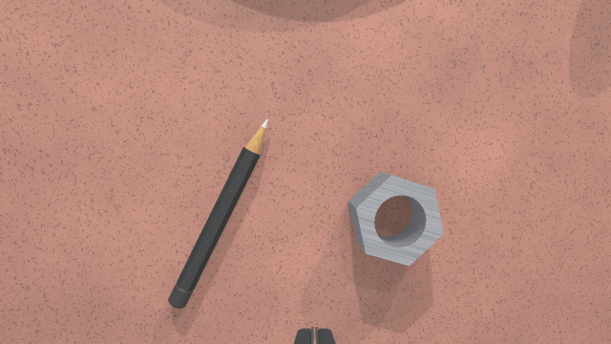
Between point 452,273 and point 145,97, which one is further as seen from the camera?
point 452,273

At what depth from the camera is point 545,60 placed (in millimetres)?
215

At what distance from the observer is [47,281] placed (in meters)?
0.205

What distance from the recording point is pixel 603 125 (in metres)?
0.221

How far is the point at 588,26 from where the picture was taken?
21.5 cm

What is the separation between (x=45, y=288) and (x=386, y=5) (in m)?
0.218

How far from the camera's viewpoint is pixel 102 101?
0.199 m

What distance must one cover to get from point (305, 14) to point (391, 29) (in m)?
0.044

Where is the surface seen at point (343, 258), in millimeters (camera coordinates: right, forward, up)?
(20, 216, -45)

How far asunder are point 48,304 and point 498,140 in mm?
242

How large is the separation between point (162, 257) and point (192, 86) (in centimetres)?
8.6

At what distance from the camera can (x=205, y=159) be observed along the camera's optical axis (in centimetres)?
20.6

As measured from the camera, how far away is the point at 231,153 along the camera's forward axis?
0.677 ft

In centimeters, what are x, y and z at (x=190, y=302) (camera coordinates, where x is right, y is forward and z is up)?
(-5.9, 21.2, -6.6)

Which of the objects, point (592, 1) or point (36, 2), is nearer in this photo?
point (36, 2)

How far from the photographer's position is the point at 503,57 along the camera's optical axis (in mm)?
213
